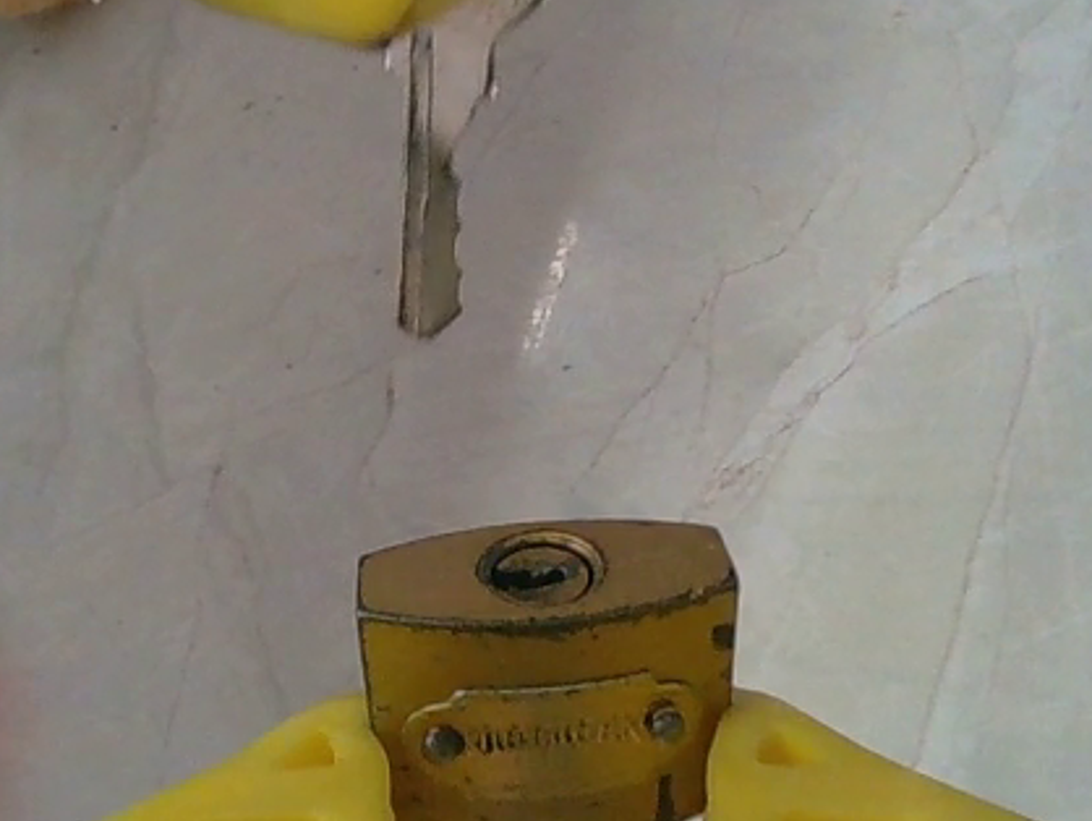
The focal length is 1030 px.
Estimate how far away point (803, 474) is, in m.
0.218
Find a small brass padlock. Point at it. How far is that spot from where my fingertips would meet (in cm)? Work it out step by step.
Where the fingertips would meet: at (550, 768), depth ≈ 9.3 cm
Small brass padlock: at (544, 665), depth ≈ 7.8 cm
Forward = object depth - fingertip depth = 7.8 - 9.3 = -1.5 cm
Right of the fingertips ≈ -0.1 cm
Down from the fingertips ≈ -1.4 cm
Distance = sqrt(forward^2 + right^2 + down^2) = sqrt((-1.5)^2 + (-0.1)^2 + (-1.4)^2) = 2.1 cm
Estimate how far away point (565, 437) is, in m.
0.242
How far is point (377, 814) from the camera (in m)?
0.071
